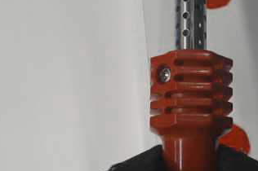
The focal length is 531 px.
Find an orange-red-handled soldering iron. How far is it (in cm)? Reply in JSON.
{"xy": [190, 102], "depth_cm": 14.4}
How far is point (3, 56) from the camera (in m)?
0.22
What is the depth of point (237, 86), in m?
0.20
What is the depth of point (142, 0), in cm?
20.0
